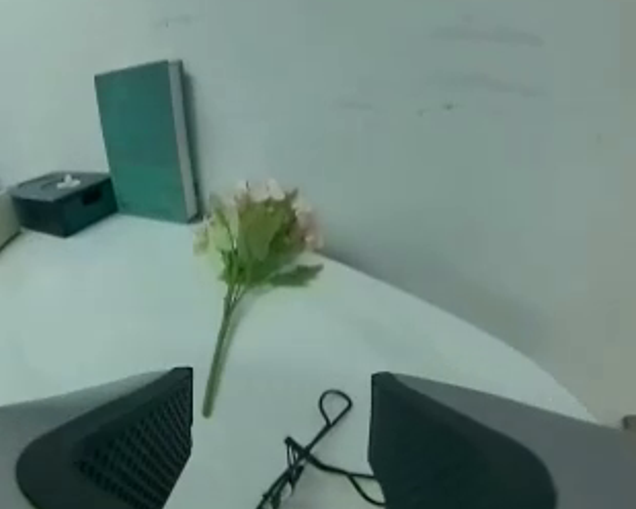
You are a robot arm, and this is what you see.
- Range to the black eyelash curler seen at (x=304, y=462)?
- The black eyelash curler seen at (x=304, y=462) is at a depth of 17.7 centimetres.
- Range to the spot at pixel (x=263, y=374)?
- The spot at pixel (x=263, y=374) is at a depth of 23.2 centimetres.
- Range to the spot at pixel (x=458, y=134)?
- The spot at pixel (x=458, y=134) is at a depth of 33.6 centimetres.
